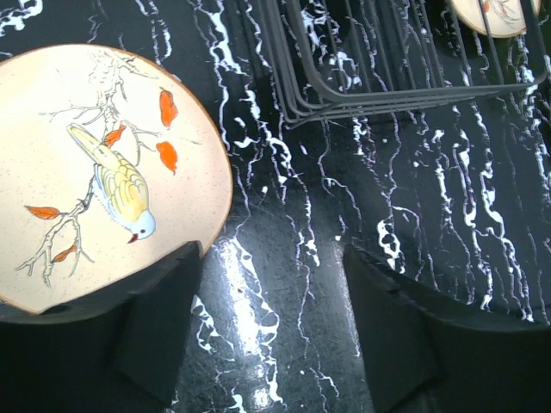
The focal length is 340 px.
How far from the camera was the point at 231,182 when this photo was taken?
0.282m

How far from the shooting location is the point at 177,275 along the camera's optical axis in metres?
0.113

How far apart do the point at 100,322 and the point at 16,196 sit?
23.7cm

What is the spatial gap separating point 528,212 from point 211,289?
43.3 cm

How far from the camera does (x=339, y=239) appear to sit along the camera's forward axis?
0.344 m

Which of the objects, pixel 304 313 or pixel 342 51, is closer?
pixel 304 313

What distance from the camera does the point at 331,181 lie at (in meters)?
0.348

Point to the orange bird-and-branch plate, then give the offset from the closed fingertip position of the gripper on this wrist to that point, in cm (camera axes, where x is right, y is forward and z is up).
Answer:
(95, 172), offset (-14.2, 11.4, 4.9)

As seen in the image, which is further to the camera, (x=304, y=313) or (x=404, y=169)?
(x=404, y=169)

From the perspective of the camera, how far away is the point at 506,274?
1.390 ft

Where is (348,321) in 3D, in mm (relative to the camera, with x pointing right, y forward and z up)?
(72, 338, -113)

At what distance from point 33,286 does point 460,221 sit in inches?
16.98

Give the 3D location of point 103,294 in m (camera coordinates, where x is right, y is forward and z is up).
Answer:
(-0.045, 0.087, -0.022)

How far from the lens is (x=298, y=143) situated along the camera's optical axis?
1.112 feet

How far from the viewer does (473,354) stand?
5.4cm

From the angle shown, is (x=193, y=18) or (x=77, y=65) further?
(x=193, y=18)

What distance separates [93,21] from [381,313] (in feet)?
1.064

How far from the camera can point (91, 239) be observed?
0.841 feet
